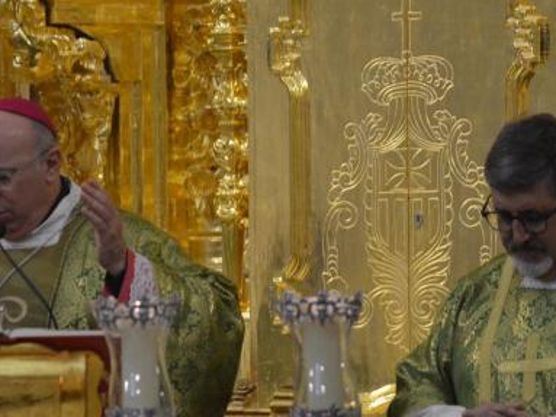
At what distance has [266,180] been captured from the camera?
17716 mm

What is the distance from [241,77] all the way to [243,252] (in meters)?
0.58

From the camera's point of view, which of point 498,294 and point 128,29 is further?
point 128,29

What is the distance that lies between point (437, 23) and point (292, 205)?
2.72 feet

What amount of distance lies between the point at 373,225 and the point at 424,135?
14.0 inches

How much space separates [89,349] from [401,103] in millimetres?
6061

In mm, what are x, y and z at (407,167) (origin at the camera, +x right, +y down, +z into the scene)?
(405, -127, 17381)

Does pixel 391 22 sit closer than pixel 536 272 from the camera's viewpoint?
No

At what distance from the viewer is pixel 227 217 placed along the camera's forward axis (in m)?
18.3

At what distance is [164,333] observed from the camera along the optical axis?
1113cm

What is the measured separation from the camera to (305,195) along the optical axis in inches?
693

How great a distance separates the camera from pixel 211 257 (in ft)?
61.8

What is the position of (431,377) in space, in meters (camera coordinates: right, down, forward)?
(0.37, 0.40, 13.16)

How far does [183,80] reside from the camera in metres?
19.3

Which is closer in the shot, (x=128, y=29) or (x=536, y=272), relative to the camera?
(x=536, y=272)

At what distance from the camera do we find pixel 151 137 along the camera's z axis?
63.4 feet

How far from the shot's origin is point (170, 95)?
19.4 meters

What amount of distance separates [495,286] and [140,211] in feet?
20.1

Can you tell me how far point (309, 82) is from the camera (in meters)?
17.6

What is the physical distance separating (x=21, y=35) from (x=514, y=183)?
675 cm

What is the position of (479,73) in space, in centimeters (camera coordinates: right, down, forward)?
(62, -42, 1709)
